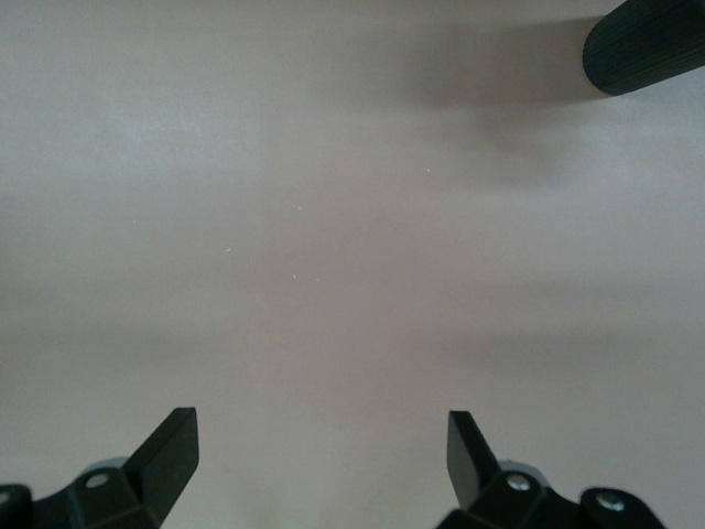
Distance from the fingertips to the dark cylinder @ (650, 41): 447 mm.
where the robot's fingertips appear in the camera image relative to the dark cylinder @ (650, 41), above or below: Below.
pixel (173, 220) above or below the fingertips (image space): Above.
